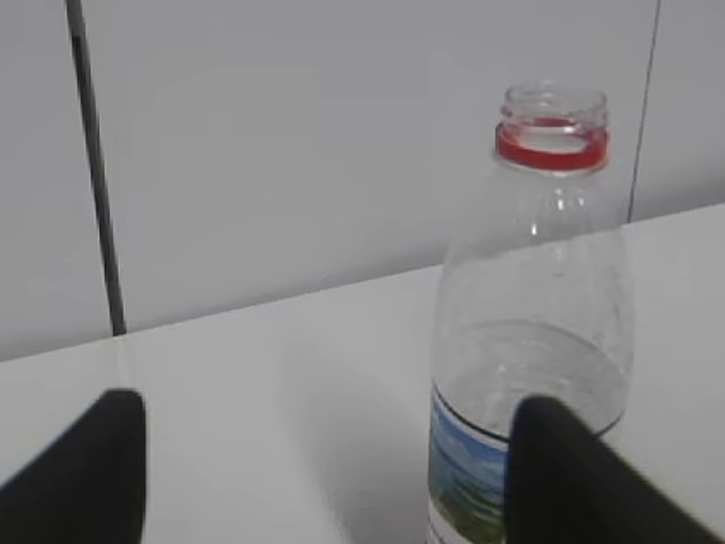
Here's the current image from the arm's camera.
Question: Camera-wise, the bottle at 533,272 or point 311,308, which is closer?
Answer: the bottle at 533,272

Question: which one is more distant point 609,471 or point 305,316
Answer: point 305,316

Question: Distance to point 62,4 exceeds distance to point 569,127 by how much (cm)?
Answer: ~19.5 cm

